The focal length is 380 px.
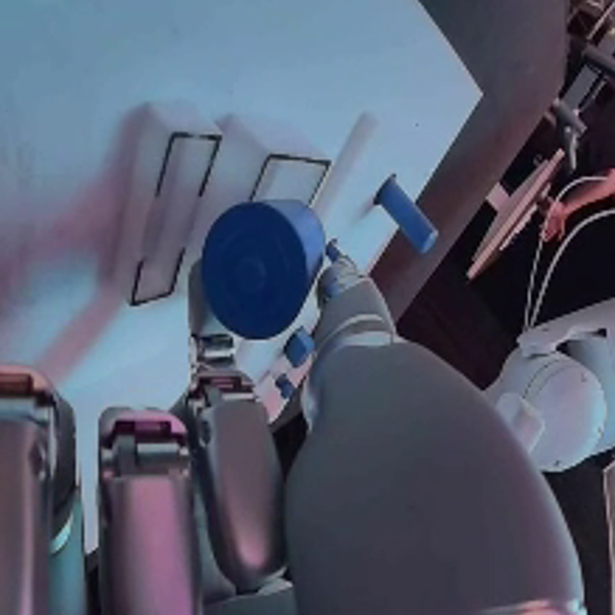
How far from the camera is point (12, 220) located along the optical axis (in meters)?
0.080

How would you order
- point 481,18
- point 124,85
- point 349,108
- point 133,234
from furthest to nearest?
point 481,18
point 349,108
point 133,234
point 124,85

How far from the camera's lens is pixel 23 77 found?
0.063 meters

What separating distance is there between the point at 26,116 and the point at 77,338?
0.243 feet

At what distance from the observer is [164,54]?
0.288 feet

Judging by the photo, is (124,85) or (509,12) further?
(509,12)

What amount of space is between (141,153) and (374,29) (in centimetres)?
10.1

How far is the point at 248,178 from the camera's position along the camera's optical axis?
120 millimetres

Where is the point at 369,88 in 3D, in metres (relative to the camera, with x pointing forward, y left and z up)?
(0.164, -0.029, 0.081)

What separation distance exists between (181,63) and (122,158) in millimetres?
27

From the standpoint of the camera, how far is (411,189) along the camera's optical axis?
29.1cm

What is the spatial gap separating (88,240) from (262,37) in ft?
0.238

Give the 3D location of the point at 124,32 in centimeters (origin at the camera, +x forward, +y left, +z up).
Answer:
(7.6, 4.2, 5.4)

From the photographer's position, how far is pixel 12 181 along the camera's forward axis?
0.074 meters

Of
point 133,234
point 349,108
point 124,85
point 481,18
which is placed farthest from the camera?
point 481,18

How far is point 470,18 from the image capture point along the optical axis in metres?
0.192

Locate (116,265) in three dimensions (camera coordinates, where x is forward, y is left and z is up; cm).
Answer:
(11.9, 6.5, 1.3)

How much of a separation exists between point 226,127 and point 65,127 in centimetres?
5.1

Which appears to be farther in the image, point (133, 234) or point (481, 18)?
point (481, 18)

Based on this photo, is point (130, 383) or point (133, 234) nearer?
point (133, 234)

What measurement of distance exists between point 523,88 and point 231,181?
1.318ft

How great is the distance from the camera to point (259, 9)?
99 millimetres

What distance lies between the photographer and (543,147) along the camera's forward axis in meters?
1.427
